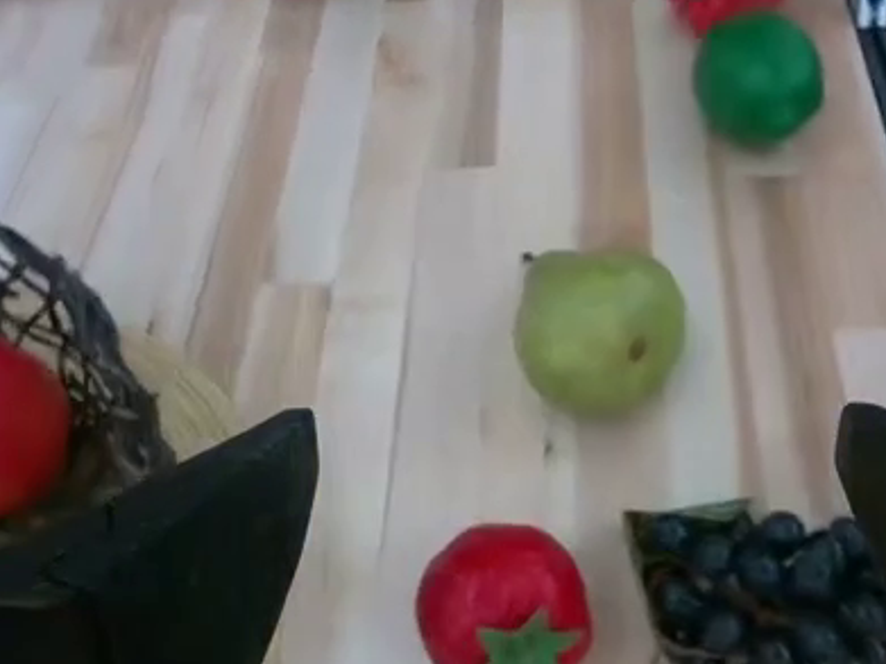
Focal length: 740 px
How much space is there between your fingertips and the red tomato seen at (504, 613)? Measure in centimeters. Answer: Roughly 17.2 centimeters.
